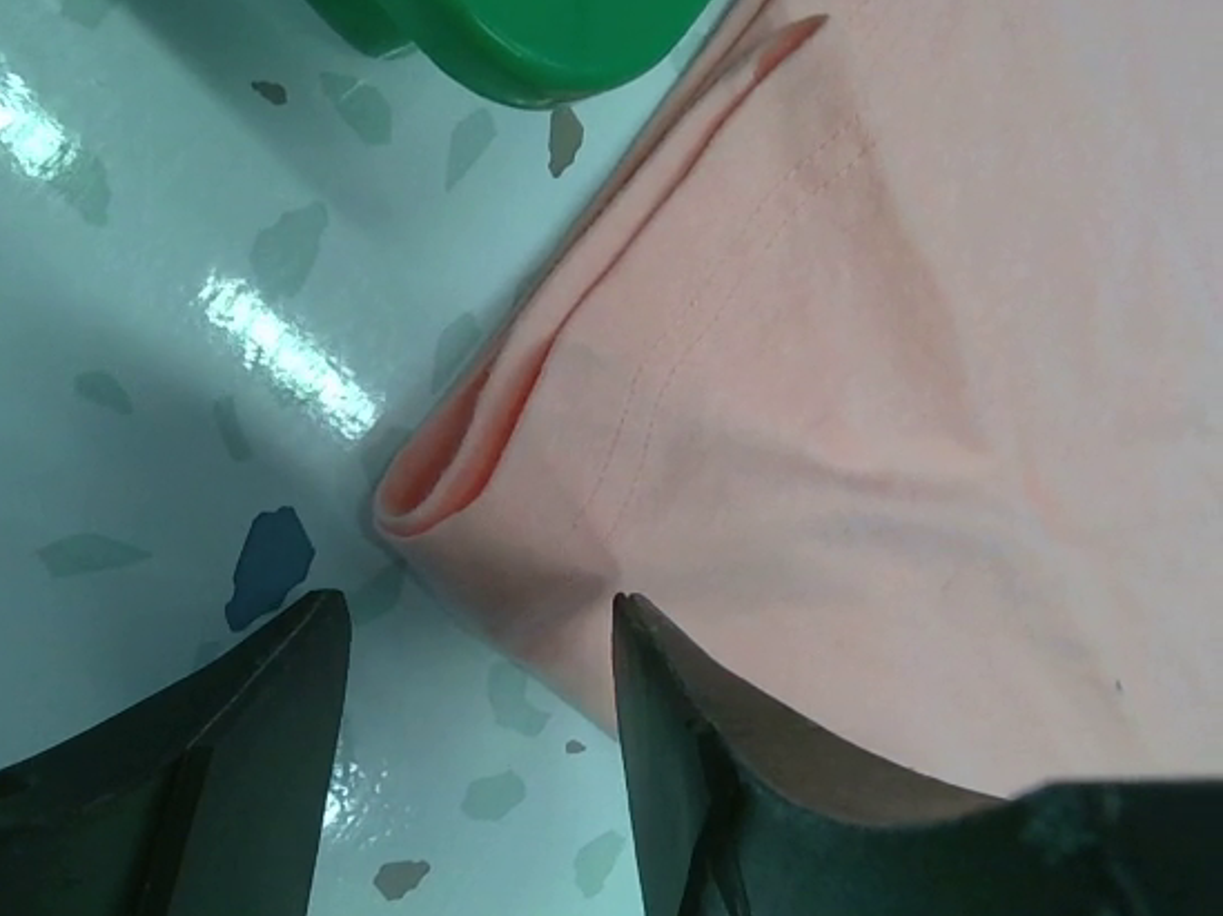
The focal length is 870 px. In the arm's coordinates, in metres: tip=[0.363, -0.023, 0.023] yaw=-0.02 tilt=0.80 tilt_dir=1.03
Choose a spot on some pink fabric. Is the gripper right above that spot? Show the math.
Pink fabric: pixel (858, 391)
Going straight down, the gripper lands at: (451, 595)
Offset right in the image ≈ 0.105 m
Offset up in the image ≈ 0.034 m
Image right, in the arm's axes = (cos(yaw), sin(yaw)) = (cos(-0.02), sin(-0.02)) = (1.000, -0.020)
Image up, in the arm's axes = (-sin(yaw), cos(yaw)) = (0.020, 1.000)
Move = offset right * image right + offset up * image up = 0.105 * (1.000, -0.020) + 0.034 * (0.020, 1.000) = (0.106, 0.032) m
New position = tip + move = (0.363, -0.023) + (0.106, 0.032) = (0.469, 0.009) m
Length of the move = sqrt(0.106^2 + 0.032^2) = 0.111 m
Lined up (within 0.02 m)? 0.111 >= 0.02, so no
